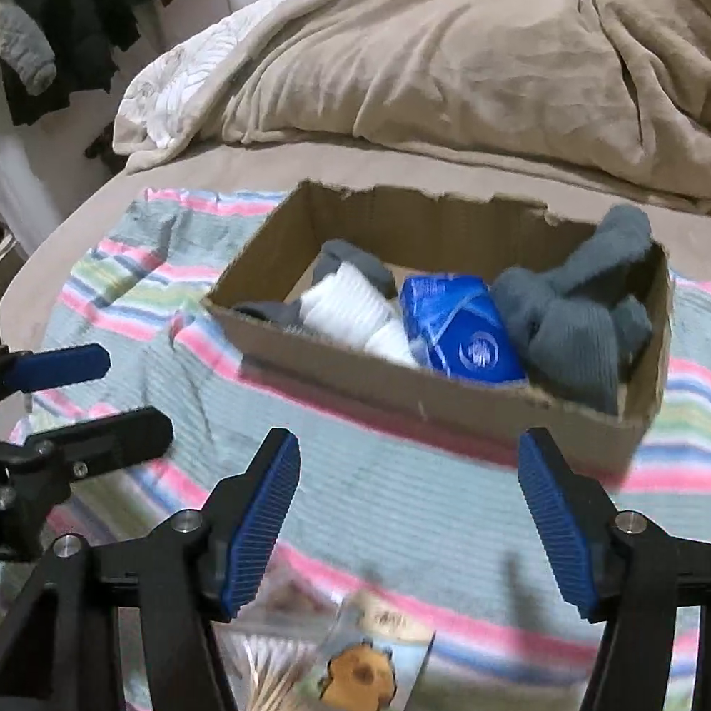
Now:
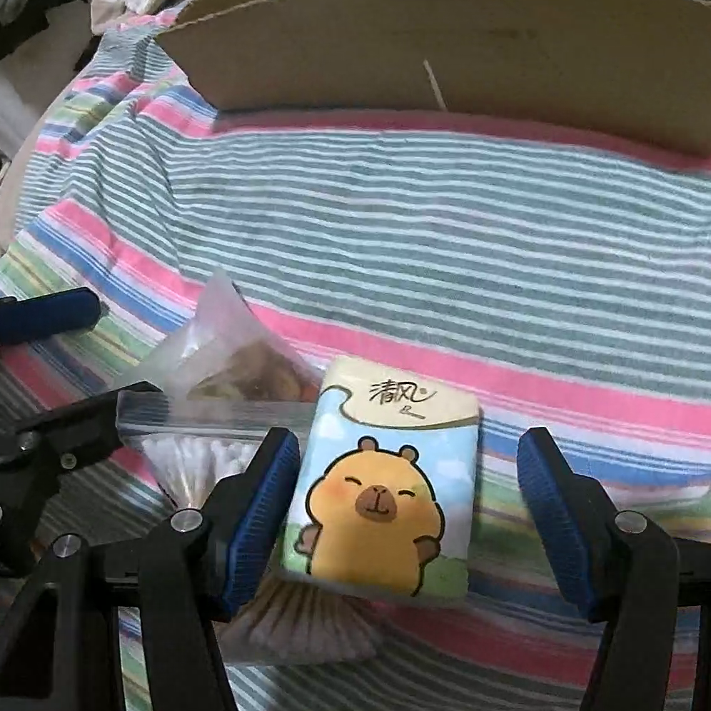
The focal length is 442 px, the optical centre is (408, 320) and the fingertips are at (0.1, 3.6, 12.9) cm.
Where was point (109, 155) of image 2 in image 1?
[153, 377]
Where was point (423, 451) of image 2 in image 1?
[395, 654]
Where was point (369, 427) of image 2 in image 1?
[368, 635]
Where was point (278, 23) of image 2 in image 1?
[301, 343]
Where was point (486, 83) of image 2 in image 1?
[458, 414]
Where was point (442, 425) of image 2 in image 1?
[409, 642]
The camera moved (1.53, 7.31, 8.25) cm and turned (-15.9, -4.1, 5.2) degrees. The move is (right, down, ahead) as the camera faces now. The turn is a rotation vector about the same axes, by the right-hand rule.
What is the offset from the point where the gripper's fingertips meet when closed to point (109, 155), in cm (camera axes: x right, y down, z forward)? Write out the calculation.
In image 1: (153, 377)
Lens distortion: too large to triangulate
Estimated depth ~ 19.7 cm
Right of the camera ~ -17.1 cm
Down from the camera ~ -9.4 cm
From the fingertips = (right, down, depth) - fingertips = (-17.1, -9.4, 19.7) - (0.1, 3.6, 12.9) = (-17.2, -13.0, 6.8) cm
Between the fingers? no
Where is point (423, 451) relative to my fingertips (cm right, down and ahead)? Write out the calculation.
In image 1: (395, 654)
Lens distortion: too large to triangulate
Estimated depth ~ 10.8 cm
Right of the camera = (x - centre x) * depth / focal length = (423 - 408) * 10.8 / 442 = 0.4 cm
Down from the camera = (y - centre y) * depth / focal length = (451 - 320) * 10.8 / 442 = 3.2 cm
From the fingertips = (right, down, depth) - fingertips = (0.4, 3.2, 10.8) - (0.1, 3.6, 12.9) = (0.3, -0.4, -2.1) cm
Between the fingers? yes
